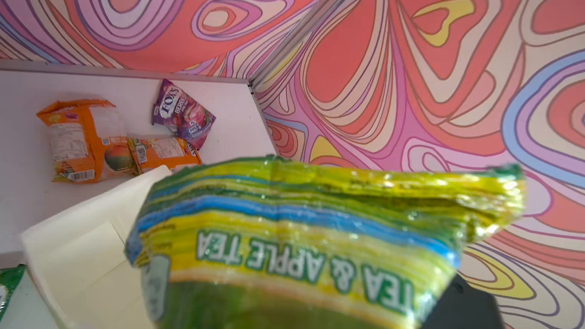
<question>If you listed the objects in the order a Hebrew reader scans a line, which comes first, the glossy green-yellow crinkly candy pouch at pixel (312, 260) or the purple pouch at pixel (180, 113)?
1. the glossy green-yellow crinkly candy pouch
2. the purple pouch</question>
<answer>1.</answer>
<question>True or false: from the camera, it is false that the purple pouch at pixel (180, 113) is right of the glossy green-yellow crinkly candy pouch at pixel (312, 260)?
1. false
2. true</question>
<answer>2.</answer>
